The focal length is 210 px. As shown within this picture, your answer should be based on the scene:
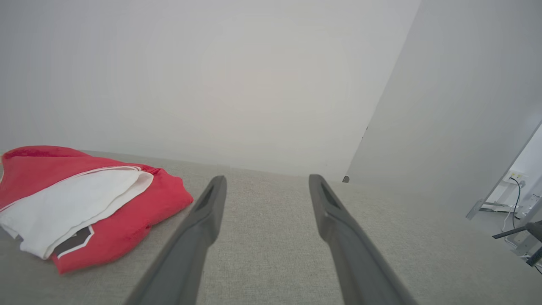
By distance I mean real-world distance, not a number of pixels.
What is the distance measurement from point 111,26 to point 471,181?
5.332 ft

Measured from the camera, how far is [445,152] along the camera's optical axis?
0.942 metres

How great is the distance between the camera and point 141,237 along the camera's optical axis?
22.9 cm

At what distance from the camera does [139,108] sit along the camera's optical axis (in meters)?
0.594

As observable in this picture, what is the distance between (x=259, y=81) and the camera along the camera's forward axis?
2.014 feet

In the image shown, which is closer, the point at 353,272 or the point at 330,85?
the point at 353,272

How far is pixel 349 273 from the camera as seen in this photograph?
0.063 meters

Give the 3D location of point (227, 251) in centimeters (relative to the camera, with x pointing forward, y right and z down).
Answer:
(25.8, -5.4, 11.1)

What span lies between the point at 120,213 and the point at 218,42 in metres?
0.500

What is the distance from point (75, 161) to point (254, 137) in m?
0.470

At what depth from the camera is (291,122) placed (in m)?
0.689

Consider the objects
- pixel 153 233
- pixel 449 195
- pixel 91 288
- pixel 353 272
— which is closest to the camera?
pixel 353 272

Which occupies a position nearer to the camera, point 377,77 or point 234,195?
point 234,195

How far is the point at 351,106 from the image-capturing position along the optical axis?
0.699 m

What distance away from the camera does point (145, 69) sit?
1.801 ft

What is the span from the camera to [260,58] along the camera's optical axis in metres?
0.585

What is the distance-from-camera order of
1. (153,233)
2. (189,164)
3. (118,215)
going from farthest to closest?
(189,164) > (153,233) > (118,215)

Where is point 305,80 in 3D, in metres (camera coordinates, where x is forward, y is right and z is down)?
(0.635, 0.108, -0.253)

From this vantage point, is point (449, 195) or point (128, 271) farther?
point (449, 195)

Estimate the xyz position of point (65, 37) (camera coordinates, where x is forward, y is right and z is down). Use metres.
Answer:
(0.484, -0.514, -0.314)

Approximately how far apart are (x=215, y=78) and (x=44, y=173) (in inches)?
17.26

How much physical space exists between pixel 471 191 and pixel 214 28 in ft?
4.780

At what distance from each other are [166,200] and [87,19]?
551 mm
